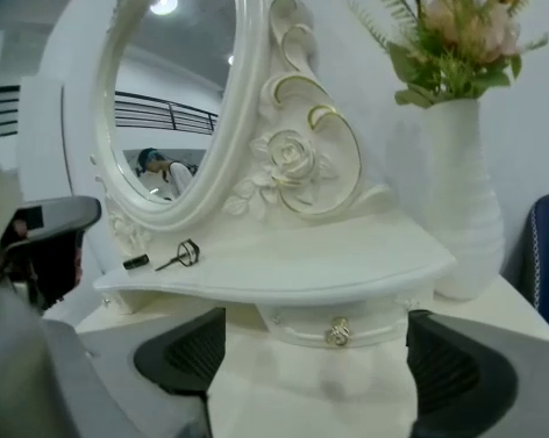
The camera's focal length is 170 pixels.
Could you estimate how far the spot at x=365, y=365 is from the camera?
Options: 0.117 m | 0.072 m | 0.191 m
0.117 m
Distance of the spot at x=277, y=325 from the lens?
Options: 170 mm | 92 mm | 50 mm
170 mm
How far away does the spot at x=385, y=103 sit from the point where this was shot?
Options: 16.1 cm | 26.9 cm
16.1 cm
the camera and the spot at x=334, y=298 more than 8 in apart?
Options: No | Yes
No
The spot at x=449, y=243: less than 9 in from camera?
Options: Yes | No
Yes
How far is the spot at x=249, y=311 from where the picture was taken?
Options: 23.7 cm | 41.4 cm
23.7 cm
